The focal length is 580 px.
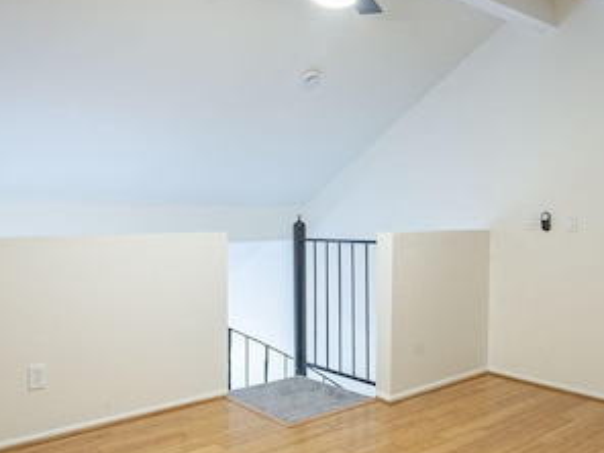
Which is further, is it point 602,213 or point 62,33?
point 602,213

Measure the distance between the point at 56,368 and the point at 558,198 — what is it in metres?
3.33

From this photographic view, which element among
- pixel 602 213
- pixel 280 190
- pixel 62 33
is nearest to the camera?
pixel 62 33

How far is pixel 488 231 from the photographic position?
14.3ft

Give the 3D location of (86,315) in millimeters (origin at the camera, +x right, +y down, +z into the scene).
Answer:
(-1181, 489, 3326)

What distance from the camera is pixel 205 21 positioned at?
334 centimetres

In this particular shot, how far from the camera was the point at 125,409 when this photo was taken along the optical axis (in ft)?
11.4

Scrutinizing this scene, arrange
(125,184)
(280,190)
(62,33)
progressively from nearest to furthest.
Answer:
1. (62,33)
2. (125,184)
3. (280,190)

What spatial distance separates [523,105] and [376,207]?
1.70 metres

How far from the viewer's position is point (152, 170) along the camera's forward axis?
4.61m

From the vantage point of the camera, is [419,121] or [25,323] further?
[419,121]

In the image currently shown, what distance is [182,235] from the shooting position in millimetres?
3661

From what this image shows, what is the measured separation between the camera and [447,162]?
15.5ft

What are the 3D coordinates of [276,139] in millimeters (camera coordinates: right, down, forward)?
(-191, -719, 4767)

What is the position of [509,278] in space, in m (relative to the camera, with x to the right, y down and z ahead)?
(1.57, 0.39, 4.25)

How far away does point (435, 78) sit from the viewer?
4675 mm

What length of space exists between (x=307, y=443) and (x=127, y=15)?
2474mm

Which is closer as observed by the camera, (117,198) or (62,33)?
(62,33)

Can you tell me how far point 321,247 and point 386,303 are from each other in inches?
95.8

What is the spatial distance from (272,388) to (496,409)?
1.50m

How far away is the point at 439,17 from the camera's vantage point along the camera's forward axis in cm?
397

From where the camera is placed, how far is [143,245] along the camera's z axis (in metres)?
3.51

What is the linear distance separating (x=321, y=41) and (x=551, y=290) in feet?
7.75
